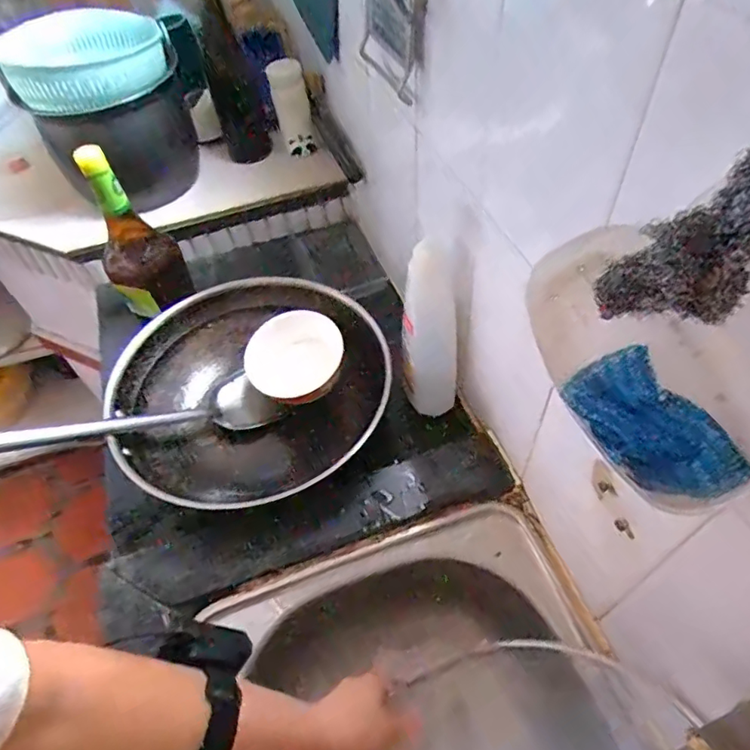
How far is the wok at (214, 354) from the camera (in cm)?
64.4
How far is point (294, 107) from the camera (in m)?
0.817
